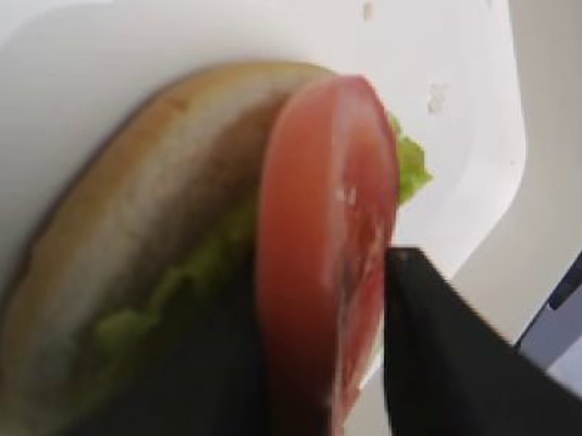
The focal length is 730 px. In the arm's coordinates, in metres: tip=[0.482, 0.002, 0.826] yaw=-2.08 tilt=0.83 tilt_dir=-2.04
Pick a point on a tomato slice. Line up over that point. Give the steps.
Tomato slice: pixel (329, 168)
Spot straight below the gripper: (209, 235)
Offset right in the image: about -0.013 m (measured in the arm's xy plane; from this camera angle, the point appears right of the landing spot)
Offset up in the image: about 0.030 m
Image right, in the arm's axes = (cos(yaw), sin(yaw)) = (cos(-2.08), sin(-2.08)) = (-0.487, -0.873)
Image up, in the arm's axes = (-sin(yaw), cos(yaw)) = (0.873, -0.487)
Move = offset right * image right + offset up * image up = -0.013 * (-0.487, -0.873) + 0.030 * (0.873, -0.487) = (0.033, -0.003) m
Target = tip + move = (0.482, 0.002) + (0.033, -0.003) = (0.515, -0.001) m
Length of the move = sqrt(0.033^2 + (-0.003)^2) = 0.033 m
Lined up to begin with (within 0.02 m)? 0.033 >= 0.02, so no
